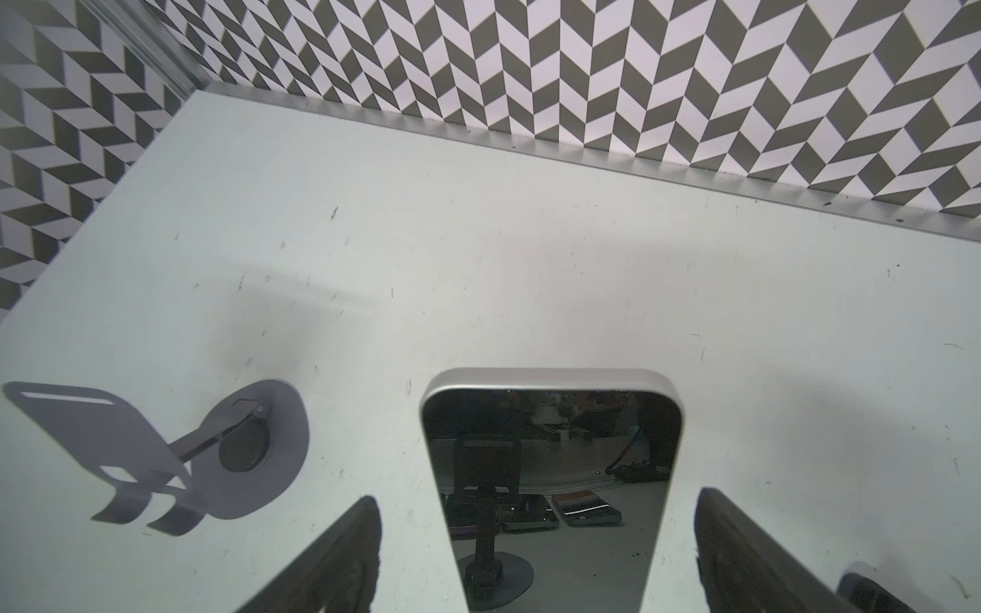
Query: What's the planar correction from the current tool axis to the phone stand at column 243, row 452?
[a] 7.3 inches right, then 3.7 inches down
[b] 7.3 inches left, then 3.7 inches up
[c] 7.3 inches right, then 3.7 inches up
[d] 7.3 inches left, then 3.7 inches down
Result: d
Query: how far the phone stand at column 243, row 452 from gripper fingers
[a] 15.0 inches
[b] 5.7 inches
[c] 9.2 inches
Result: c
